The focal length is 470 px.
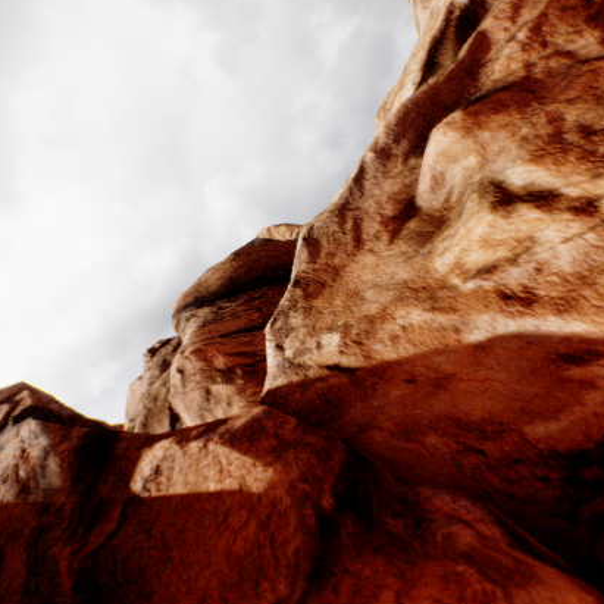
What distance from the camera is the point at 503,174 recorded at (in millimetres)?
6676

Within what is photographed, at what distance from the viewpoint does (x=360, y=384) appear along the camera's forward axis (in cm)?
654

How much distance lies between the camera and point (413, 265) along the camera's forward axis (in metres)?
7.25

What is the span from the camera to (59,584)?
3517 mm

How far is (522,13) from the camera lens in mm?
7380

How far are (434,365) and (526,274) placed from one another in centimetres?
162

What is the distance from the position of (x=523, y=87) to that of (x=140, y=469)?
23.8 ft

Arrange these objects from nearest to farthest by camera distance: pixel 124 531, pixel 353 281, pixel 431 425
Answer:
pixel 124 531 < pixel 431 425 < pixel 353 281

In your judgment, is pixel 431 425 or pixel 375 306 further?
pixel 375 306

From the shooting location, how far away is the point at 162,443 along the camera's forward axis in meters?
4.56

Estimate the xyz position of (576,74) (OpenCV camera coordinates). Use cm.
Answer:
(388, -320, 677)

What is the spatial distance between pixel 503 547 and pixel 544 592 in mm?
704

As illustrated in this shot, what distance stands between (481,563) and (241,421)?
2340 mm

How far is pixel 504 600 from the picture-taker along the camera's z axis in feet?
7.83

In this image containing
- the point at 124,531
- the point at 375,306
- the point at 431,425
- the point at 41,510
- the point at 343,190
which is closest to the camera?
the point at 124,531

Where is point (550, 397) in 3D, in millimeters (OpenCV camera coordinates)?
(2793, 1083, 5245)

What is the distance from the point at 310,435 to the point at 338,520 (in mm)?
845

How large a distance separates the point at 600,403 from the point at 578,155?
3.26 m

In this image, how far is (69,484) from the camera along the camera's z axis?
467 centimetres

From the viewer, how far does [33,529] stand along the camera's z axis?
4.13 metres

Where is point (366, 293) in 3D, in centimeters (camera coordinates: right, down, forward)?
(103, -13, 752)

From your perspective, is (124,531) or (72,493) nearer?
(124,531)
